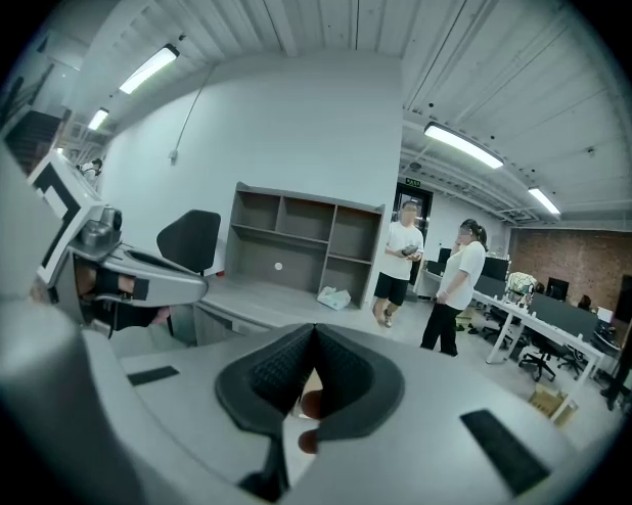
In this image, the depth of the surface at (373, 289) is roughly ninety-four centimetres.
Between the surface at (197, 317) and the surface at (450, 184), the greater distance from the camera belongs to the surface at (450, 184).
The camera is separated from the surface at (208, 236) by eighty-seven centimetres.
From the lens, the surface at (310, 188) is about ninety-one centimetres away.
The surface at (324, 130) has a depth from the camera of eighty-six centimetres.
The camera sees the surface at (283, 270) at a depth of ninety-nine centimetres.
